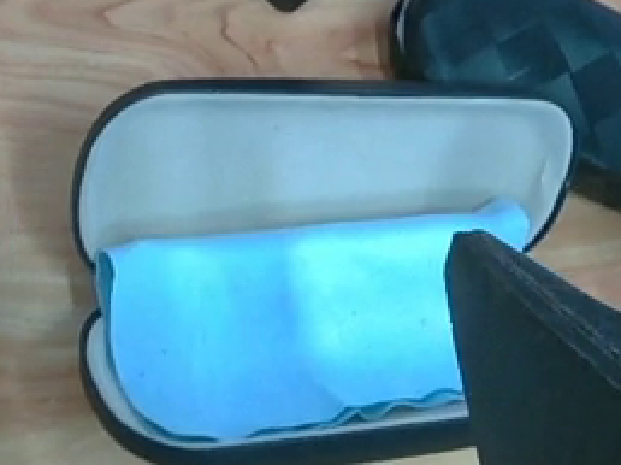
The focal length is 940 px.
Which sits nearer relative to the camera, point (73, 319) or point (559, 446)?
point (559, 446)

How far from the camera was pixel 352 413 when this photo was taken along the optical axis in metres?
0.257

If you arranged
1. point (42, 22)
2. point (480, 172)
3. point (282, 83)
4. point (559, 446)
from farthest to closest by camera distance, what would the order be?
point (480, 172) > point (42, 22) > point (282, 83) > point (559, 446)

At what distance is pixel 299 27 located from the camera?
1.036 feet

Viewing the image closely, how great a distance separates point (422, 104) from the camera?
27.2 cm

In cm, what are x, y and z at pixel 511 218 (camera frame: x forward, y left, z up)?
(30.8, -6.3, 0.5)

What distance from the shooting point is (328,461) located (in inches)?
9.25

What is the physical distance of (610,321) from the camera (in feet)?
0.354

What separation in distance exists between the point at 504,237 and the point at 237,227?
0.088 m

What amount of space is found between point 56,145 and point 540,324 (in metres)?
0.190

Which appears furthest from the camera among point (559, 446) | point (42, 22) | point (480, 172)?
point (480, 172)

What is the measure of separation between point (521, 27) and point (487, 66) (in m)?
0.019

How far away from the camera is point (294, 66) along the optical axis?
311 millimetres

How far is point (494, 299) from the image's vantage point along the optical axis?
0.126 m

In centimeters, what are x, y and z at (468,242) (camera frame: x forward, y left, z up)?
(14.1, -2.3, -0.1)

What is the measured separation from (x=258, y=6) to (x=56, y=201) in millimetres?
99

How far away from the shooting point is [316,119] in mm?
263

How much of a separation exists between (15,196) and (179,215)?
0.152 ft

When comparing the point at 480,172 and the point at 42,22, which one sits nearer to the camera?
the point at 42,22

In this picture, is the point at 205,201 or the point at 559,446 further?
the point at 205,201

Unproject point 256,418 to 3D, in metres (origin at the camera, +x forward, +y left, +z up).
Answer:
(0.244, 0.014, -0.046)

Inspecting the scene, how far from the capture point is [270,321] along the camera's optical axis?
26.8 cm

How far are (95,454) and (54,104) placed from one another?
0.325 feet
